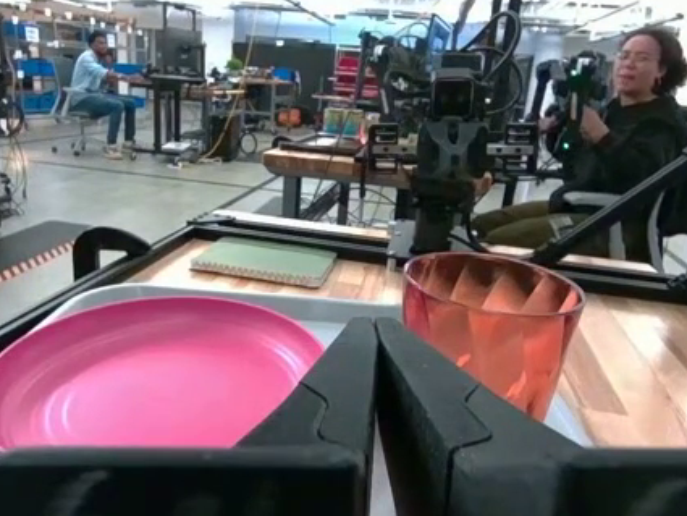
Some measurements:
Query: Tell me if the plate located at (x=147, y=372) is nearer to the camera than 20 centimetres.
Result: No
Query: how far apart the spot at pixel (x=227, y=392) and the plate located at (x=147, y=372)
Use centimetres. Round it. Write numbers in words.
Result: Seven centimetres
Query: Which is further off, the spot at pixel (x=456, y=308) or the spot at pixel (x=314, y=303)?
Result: The spot at pixel (x=314, y=303)
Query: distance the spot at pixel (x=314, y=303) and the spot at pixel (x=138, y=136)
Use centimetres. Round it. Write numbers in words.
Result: Six hundred sixty-one centimetres
